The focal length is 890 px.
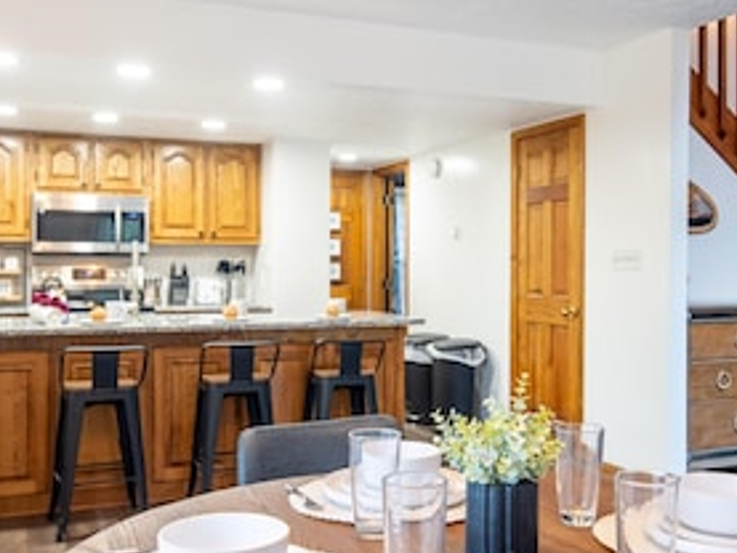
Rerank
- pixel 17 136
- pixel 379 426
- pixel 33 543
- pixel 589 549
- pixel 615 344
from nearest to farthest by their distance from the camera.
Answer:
pixel 589 549 → pixel 379 426 → pixel 33 543 → pixel 615 344 → pixel 17 136

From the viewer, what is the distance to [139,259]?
7143mm

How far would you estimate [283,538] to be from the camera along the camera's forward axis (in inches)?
45.5

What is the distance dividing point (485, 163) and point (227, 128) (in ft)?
6.03

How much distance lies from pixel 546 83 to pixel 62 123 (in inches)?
130

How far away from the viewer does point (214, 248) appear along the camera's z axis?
7.33 meters

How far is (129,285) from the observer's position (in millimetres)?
7069

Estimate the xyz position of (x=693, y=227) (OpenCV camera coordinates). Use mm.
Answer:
(2052, -311, 5443)

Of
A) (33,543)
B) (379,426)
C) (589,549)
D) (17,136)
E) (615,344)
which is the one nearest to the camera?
(589,549)

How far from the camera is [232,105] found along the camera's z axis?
17.6ft

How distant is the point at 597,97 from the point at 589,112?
0.14 metres

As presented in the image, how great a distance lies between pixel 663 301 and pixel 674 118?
3.19ft

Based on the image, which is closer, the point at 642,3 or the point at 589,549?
the point at 589,549

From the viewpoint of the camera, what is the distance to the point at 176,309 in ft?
23.1

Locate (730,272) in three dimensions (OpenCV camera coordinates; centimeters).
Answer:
(234, -3, 555)

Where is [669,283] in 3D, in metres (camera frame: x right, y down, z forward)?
(1.59, 0.03, 4.55)

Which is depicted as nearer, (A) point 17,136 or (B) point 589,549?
(B) point 589,549

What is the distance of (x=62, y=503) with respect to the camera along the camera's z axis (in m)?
3.98

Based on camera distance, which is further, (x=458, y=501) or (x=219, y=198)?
(x=219, y=198)

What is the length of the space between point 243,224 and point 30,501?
3.13 meters

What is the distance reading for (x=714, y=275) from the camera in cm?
551

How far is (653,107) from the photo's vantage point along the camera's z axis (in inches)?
184

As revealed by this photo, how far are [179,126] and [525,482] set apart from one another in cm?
533
